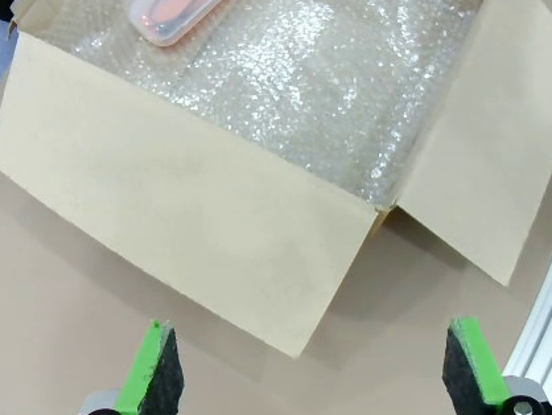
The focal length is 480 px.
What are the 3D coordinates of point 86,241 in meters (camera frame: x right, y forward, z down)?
(-0.177, 0.424, 0.032)

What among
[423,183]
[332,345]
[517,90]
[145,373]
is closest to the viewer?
[145,373]

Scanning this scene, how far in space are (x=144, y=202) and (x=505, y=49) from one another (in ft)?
0.99

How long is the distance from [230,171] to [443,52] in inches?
9.49

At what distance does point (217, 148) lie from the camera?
1.071ft

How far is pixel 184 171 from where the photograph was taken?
33.8 cm

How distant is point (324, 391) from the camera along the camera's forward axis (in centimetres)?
37.9

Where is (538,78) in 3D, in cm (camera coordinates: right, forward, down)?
(21.4, 34.3, -10.5)

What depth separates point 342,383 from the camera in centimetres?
37.9

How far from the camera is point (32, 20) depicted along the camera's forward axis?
0.38 metres

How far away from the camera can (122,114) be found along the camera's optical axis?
34.5 centimetres

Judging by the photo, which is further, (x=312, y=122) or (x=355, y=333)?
(x=312, y=122)

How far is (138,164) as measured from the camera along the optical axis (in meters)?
0.35

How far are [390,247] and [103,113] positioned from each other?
10.21 inches

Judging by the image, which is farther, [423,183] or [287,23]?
[287,23]

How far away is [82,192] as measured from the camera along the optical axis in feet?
1.22

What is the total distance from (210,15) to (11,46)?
1.54 m

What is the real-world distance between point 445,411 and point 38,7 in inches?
20.05

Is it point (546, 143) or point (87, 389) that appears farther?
point (87, 389)

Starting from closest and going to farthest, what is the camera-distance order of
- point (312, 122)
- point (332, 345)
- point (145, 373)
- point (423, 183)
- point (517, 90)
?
1. point (145, 373)
2. point (423, 183)
3. point (517, 90)
4. point (332, 345)
5. point (312, 122)

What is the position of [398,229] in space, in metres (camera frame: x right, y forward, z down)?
(0.105, 0.404, 0.019)

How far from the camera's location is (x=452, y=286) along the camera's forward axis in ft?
1.28

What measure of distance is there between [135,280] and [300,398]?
0.577 feet
